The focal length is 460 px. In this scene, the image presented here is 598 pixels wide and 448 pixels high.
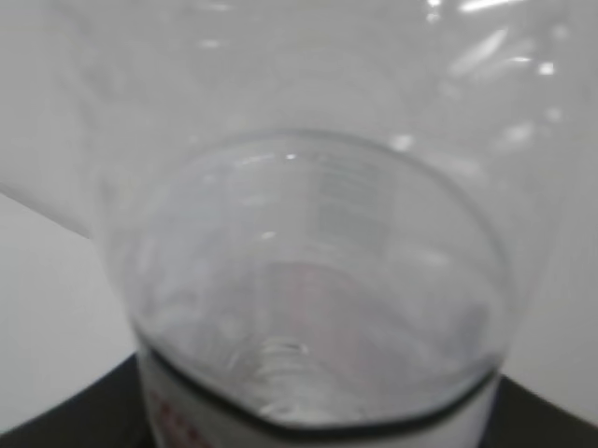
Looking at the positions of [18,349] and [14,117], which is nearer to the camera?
[18,349]

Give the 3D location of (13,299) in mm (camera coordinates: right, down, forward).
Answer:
(-249, 80, 401)

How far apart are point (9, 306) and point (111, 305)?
0.084 metres

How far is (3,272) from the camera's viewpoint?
42.3 cm

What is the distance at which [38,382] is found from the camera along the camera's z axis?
34.0 centimetres

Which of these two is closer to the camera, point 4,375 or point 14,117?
point 4,375

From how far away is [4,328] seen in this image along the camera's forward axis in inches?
14.55

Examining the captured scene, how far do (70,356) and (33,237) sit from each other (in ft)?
0.562

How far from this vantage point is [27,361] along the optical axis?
0.351 m

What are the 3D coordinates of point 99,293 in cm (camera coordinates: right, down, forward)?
(-19.8, 8.5, 45.4)

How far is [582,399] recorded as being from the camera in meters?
0.495

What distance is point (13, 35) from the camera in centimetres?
46.7

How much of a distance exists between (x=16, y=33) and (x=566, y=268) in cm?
60.6

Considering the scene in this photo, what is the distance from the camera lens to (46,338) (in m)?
0.378

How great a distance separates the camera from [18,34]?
465 millimetres

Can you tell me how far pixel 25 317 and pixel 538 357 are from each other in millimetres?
502

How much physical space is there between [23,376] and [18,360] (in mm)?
17

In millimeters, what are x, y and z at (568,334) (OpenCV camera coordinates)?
(282, 134, 487)

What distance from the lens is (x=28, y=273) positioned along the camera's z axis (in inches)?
17.19

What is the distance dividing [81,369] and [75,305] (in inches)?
3.10
